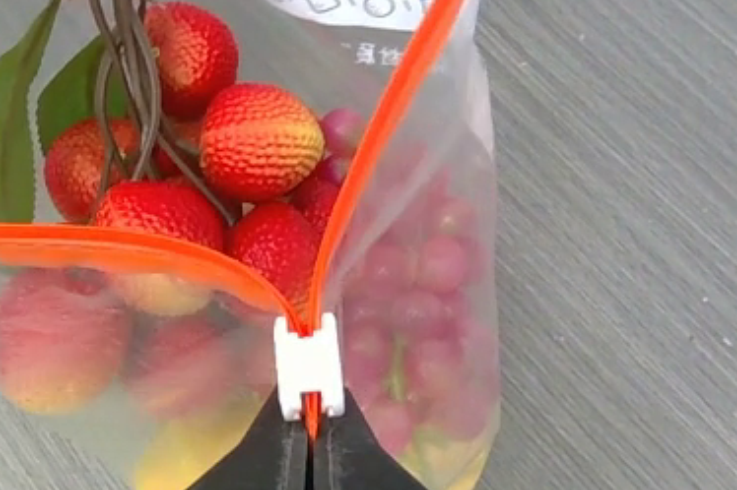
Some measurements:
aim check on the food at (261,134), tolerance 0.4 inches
no
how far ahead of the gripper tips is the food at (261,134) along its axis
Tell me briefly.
About 4.1 inches, forward only.
